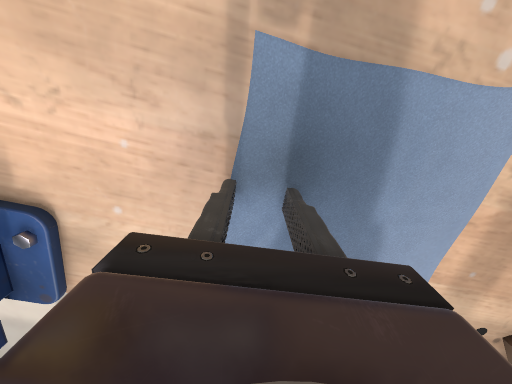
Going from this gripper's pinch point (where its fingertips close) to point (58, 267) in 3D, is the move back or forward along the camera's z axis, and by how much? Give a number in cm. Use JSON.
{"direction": "forward", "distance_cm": 3.8}

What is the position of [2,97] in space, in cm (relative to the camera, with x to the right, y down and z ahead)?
(-21.5, -8.0, 16.7)

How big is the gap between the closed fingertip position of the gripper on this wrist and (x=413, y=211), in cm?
16.8

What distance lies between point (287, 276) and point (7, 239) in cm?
30.1

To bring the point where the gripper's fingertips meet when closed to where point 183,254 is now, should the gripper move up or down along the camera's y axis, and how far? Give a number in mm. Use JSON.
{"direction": "down", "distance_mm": 18}

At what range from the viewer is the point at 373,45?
156mm

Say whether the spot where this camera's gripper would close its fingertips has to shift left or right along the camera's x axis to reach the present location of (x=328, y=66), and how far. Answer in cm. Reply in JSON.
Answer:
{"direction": "right", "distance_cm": 5.5}

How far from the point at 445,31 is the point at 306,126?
0.406 feet

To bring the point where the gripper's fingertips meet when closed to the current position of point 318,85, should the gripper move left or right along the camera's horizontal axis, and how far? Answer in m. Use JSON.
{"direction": "right", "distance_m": 0.049}

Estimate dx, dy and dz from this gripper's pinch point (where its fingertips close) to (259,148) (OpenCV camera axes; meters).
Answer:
(0.000, -0.044, -0.001)

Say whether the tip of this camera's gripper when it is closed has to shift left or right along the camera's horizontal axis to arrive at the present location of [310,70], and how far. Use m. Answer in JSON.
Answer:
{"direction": "right", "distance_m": 0.041}

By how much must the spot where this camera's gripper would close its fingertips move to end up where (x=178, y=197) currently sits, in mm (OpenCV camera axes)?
(-83, 2, 17)

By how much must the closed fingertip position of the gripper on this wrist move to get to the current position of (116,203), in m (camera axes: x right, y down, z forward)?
(-0.149, 0.009, 0.019)

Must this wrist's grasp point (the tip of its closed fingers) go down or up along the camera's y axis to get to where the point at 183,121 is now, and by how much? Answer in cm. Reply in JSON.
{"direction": "up", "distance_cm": 6.6}

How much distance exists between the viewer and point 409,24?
15.1 centimetres

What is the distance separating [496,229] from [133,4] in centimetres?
41.0

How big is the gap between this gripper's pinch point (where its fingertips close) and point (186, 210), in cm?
8.2

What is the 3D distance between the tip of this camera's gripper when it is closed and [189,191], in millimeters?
73

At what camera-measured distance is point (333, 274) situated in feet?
0.222

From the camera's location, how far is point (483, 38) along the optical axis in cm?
15.5
